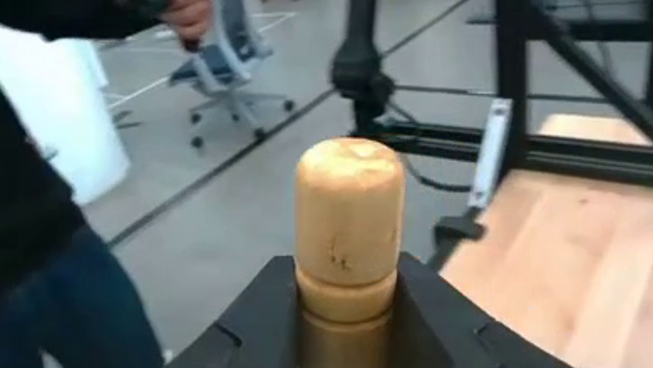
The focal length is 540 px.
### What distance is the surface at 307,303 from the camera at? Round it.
Around 9 cm

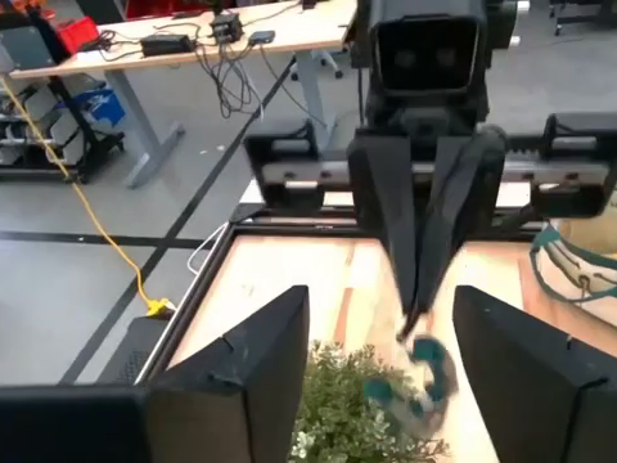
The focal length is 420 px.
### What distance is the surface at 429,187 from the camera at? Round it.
Around 20 cm

